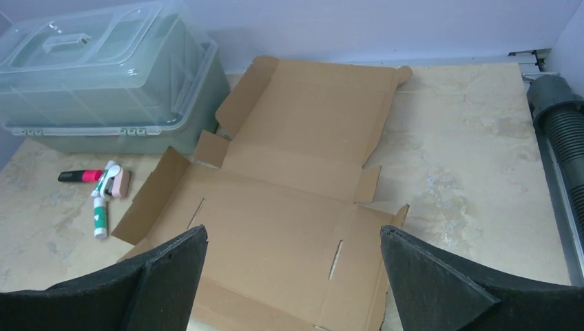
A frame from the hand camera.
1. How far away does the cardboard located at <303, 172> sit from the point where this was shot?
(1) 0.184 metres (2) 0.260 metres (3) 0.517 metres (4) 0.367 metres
(3)
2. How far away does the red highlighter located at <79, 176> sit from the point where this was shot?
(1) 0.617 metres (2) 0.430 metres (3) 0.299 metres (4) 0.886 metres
(1)
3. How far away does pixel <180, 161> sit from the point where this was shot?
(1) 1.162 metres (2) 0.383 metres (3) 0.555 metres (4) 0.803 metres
(3)
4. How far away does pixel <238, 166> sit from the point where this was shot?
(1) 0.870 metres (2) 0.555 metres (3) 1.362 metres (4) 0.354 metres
(2)
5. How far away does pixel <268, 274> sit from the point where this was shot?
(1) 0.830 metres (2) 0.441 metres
(2)
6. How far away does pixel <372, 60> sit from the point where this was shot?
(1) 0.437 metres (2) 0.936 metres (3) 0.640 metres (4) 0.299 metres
(3)
